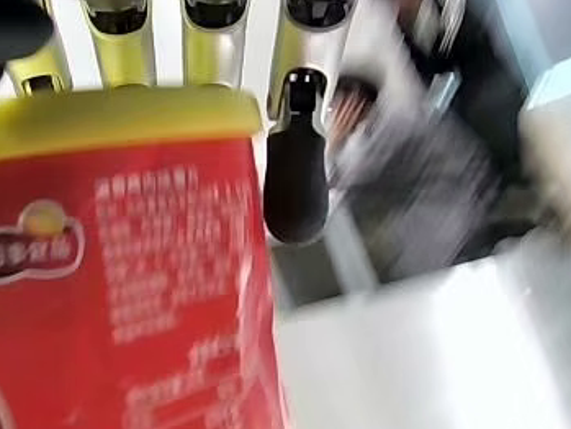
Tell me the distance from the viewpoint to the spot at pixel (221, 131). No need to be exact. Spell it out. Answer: eleven centimetres
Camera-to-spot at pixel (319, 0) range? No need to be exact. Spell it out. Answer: eleven centimetres
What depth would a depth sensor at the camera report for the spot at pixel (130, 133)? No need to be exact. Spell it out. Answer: ten centimetres
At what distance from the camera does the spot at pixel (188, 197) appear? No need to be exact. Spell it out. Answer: eleven centimetres
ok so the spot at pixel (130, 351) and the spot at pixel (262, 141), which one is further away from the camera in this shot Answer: the spot at pixel (262, 141)
